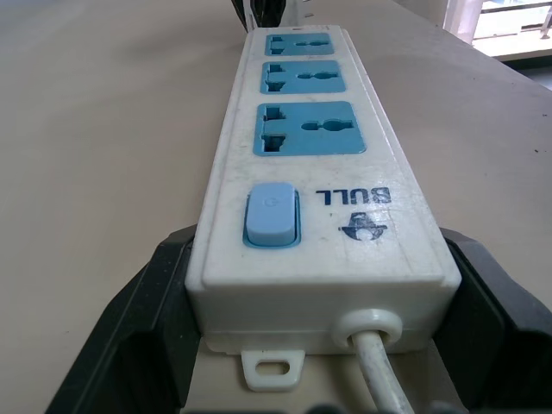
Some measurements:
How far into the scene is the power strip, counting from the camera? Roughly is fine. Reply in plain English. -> Depth: 3 in.
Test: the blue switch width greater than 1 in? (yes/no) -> No.
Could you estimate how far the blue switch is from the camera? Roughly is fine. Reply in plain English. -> Somewhere near 3 in.
